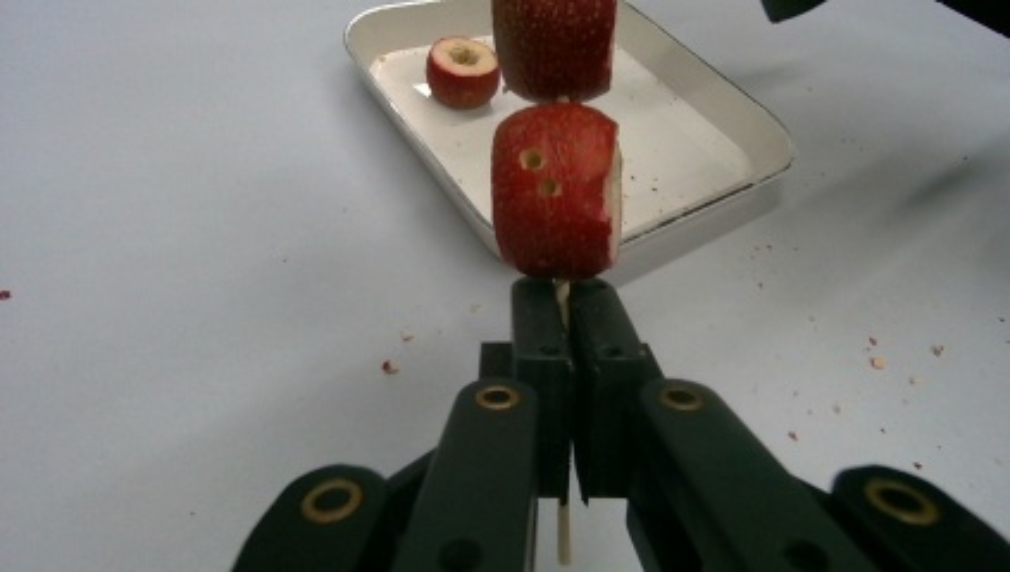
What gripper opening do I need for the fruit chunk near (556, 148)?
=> 2.1 cm
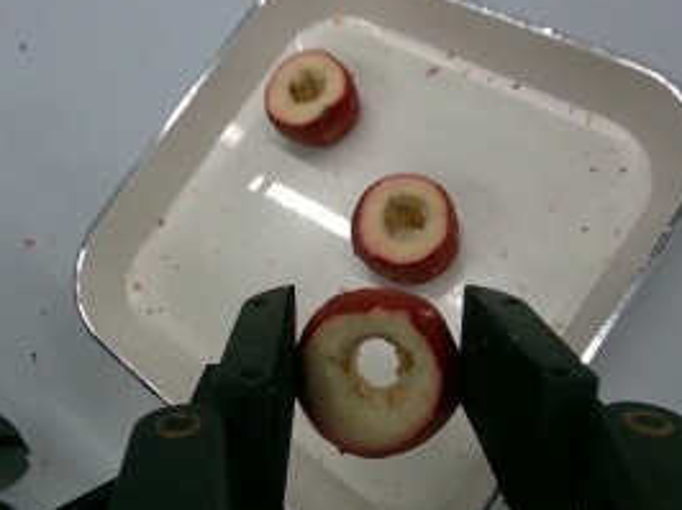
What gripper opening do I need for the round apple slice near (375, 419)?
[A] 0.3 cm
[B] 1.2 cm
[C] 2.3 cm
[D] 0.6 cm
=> C
